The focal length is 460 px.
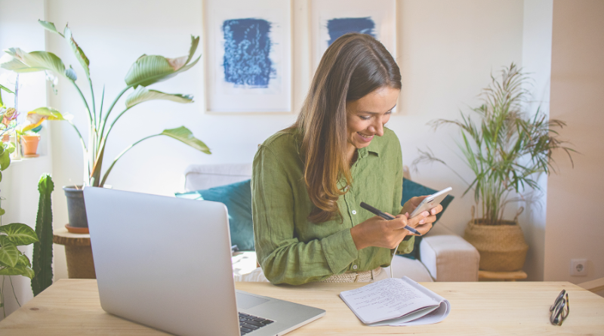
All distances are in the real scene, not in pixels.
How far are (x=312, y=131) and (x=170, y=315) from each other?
23.8 inches

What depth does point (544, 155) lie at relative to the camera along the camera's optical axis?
2783mm

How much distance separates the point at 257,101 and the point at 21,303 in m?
1.78

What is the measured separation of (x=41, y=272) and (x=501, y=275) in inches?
99.5

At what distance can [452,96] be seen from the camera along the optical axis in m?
3.10

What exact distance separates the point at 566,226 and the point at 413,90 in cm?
126

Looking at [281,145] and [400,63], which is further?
[400,63]

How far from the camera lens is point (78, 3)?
3.01 m

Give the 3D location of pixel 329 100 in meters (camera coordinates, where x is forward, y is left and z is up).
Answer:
(1.24, -0.07, 0.18)

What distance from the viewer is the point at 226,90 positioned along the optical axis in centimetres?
309

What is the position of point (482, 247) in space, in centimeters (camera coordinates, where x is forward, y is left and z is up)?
(279, -108, -48)

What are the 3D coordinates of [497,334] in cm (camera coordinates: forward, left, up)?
(90, -38, -32)

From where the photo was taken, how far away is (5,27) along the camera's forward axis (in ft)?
9.36

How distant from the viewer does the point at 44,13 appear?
292 centimetres

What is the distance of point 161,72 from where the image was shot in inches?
96.3

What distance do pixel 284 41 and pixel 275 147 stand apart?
191cm

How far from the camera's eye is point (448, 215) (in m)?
3.20

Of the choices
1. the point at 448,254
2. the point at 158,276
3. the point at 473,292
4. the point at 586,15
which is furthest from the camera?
the point at 586,15

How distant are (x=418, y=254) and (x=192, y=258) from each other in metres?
2.01

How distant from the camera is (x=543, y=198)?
9.37 feet

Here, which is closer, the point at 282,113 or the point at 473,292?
the point at 473,292

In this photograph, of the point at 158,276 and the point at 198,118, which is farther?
the point at 198,118

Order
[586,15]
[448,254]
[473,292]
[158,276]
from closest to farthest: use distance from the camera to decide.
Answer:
[158,276] → [473,292] → [448,254] → [586,15]
